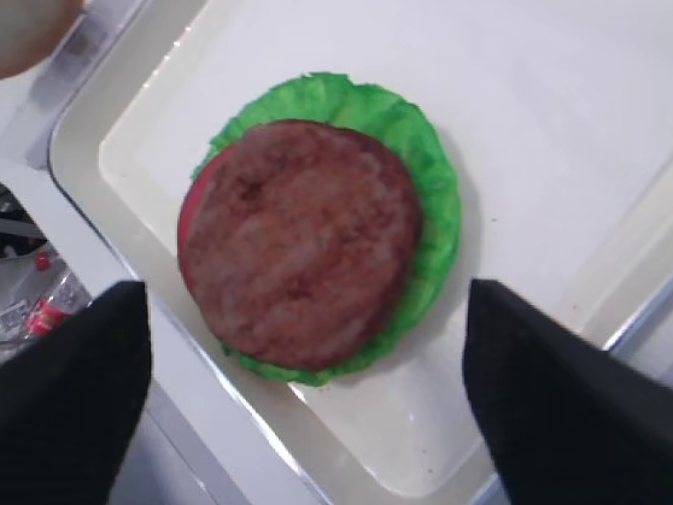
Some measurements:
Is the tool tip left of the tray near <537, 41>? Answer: Yep.
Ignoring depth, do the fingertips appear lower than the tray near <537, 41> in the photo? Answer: Yep.
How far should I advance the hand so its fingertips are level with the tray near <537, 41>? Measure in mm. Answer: 135 mm.
